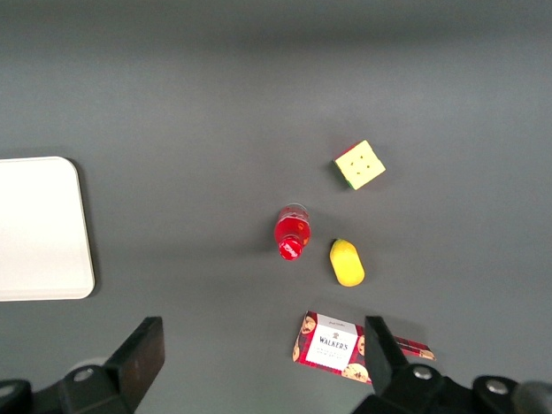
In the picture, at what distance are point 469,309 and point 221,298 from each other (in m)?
0.453

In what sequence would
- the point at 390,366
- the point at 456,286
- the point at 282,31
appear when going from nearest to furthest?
the point at 390,366, the point at 282,31, the point at 456,286

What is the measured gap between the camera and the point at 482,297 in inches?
23.76

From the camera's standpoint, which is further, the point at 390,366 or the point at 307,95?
the point at 307,95

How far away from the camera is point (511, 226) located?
57.9cm

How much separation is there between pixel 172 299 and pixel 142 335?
0.555 metres

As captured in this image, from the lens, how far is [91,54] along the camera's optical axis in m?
0.578

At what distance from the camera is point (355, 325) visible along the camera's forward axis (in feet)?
2.044

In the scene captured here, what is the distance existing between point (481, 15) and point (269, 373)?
724 mm

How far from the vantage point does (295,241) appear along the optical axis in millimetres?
424

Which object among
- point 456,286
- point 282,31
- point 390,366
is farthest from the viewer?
point 456,286

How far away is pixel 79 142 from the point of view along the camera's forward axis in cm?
60.5

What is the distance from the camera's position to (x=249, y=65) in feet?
1.849

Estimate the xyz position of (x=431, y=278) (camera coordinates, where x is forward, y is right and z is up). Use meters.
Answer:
(0.604, 0.278, -0.128)

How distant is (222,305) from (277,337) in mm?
120

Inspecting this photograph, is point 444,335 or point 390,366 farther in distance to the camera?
point 444,335

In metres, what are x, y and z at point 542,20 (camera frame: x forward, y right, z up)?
(0.523, 0.419, 0.293)

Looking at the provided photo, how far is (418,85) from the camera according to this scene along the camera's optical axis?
0.551 m

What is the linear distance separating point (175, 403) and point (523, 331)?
2.225 feet

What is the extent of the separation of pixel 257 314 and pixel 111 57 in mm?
520

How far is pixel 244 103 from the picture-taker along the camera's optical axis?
0.574 metres

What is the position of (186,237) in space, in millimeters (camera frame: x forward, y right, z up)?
(621, -162, -55)

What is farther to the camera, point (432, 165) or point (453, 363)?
point (453, 363)
